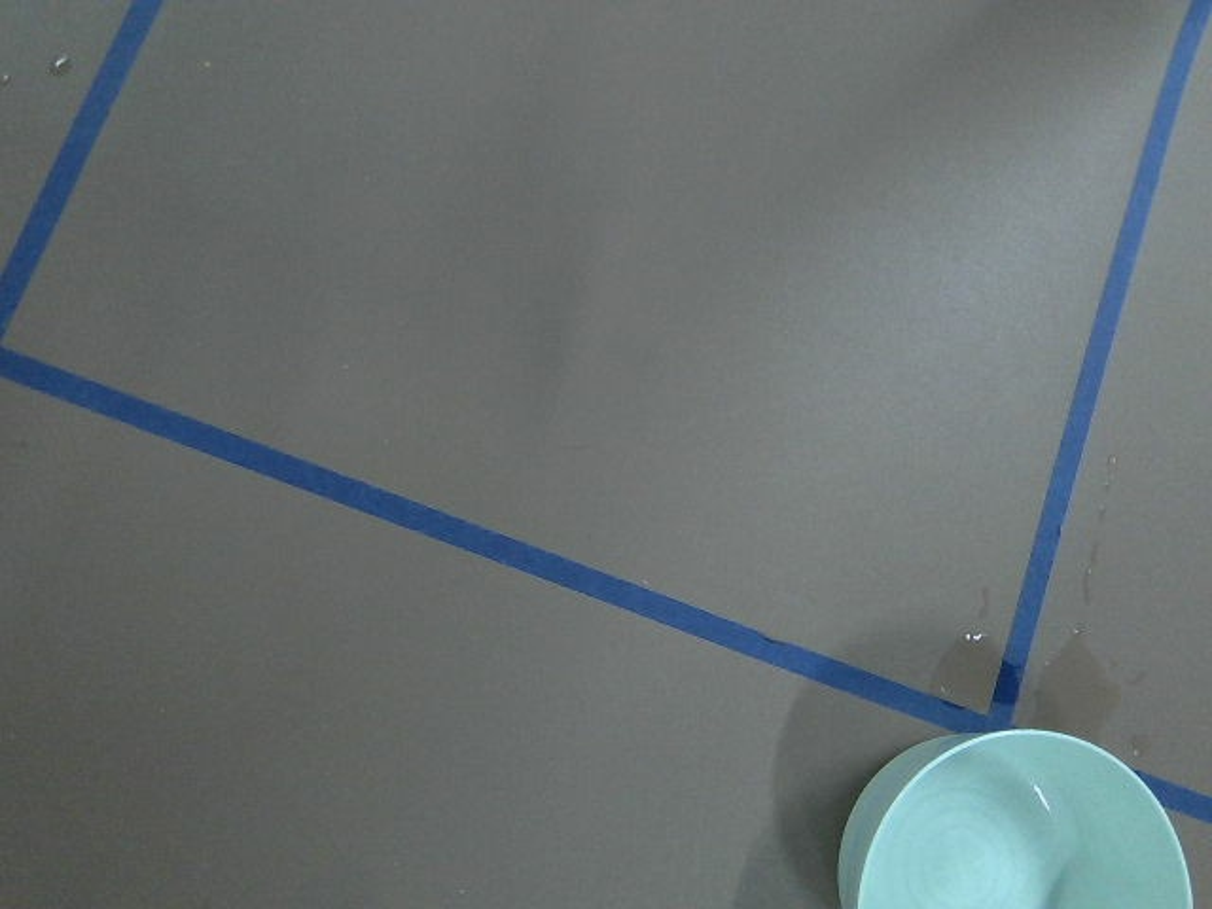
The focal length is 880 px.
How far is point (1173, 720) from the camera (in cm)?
35.3
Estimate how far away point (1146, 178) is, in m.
0.377
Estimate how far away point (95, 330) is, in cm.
32.4
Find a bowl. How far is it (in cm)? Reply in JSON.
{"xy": [1019, 819], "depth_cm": 33.7}
